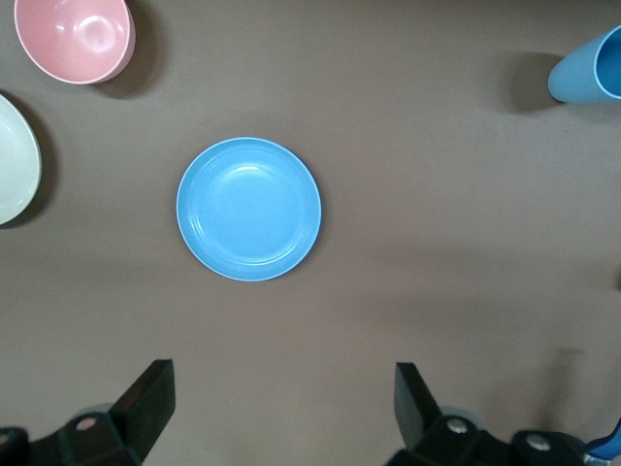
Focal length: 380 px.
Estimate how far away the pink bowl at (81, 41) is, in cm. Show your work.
Real size ≈ 13.5 cm
Edge pixels: (21, 42), (134, 42)
Size in pixels = 134 - 21 = 113 px
Distance = focal length · real size / size in pixels = 380 · 13.5 / 113 = 45.4 cm
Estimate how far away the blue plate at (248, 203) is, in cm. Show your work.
Real size ≈ 20.2 cm
Edge pixels: (248, 137), (248, 281)
Size in pixels = 281 - 137 = 144 px
Distance = focal length · real size / size in pixels = 380 · 20.2 / 144 = 53.3 cm
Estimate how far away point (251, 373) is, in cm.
59.0
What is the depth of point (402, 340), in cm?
57.5
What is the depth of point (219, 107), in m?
0.511
